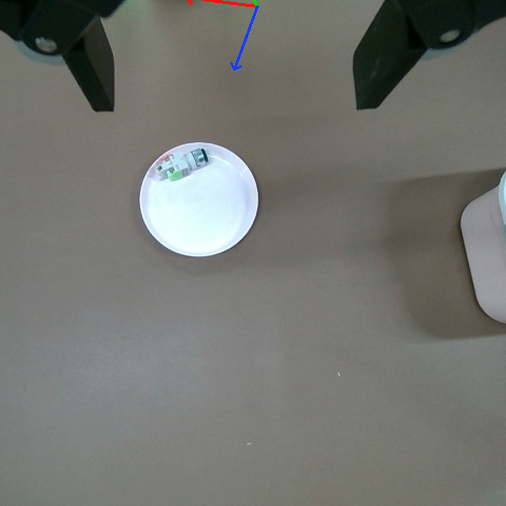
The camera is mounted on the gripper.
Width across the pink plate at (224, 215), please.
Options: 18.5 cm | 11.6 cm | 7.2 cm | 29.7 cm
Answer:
18.5 cm
